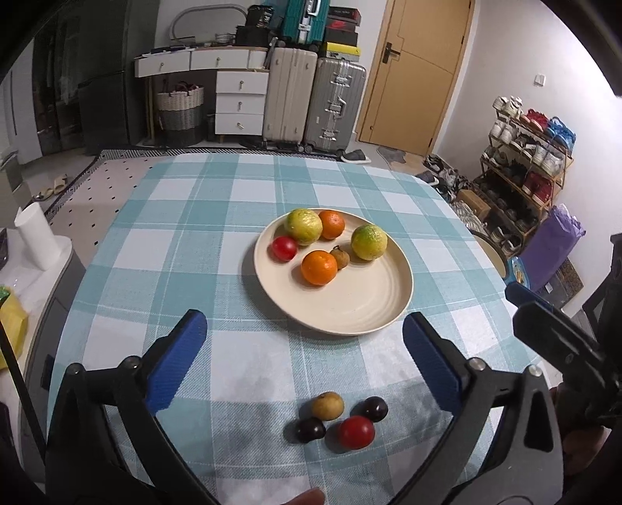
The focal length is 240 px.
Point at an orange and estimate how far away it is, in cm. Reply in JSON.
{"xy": [318, 267], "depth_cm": 26.1}
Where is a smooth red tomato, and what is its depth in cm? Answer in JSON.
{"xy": [357, 432], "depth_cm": 14.4}
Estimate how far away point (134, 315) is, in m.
0.204
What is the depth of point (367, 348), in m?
0.232
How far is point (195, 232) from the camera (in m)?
0.312
